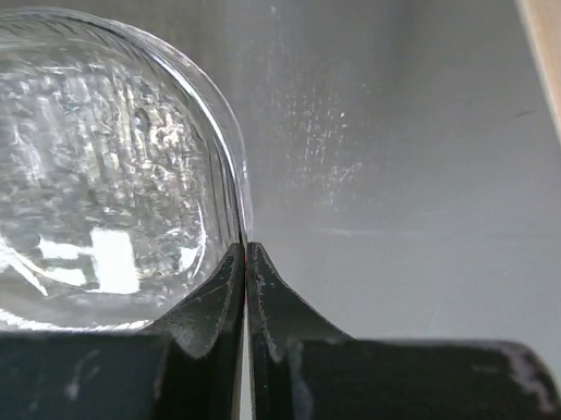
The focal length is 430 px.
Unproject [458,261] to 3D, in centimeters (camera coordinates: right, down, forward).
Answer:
(9.7, 2.8, 23.9)

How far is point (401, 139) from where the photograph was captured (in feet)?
0.656

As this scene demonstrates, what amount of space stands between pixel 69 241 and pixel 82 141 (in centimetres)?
5.2

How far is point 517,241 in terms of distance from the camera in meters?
0.236

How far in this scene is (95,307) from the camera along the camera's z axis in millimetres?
216

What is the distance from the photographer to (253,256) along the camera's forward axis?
0.127 metres

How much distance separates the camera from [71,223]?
0.196m

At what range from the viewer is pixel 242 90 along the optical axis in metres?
0.181

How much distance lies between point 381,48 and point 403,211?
0.270ft

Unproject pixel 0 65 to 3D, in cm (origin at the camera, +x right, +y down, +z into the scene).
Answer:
(-11.2, -5.8, 16.1)

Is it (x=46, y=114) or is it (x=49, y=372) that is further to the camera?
(x=46, y=114)

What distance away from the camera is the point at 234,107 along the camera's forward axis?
0.184m

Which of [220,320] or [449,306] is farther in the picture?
[449,306]

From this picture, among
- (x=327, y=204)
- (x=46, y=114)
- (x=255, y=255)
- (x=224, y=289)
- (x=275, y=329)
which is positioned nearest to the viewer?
(x=275, y=329)

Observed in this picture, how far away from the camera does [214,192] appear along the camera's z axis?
0.197 meters

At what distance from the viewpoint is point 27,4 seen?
0.155 meters

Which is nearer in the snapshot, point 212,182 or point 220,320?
point 220,320

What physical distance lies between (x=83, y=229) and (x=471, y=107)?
189 mm

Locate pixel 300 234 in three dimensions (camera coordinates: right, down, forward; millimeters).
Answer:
(10, 12, 220)

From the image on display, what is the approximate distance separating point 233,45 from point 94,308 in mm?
148

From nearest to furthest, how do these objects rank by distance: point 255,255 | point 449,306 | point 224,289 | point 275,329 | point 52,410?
1. point 52,410
2. point 275,329
3. point 224,289
4. point 255,255
5. point 449,306

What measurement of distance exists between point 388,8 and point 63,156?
0.495 feet

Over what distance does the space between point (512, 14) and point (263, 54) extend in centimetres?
10.5
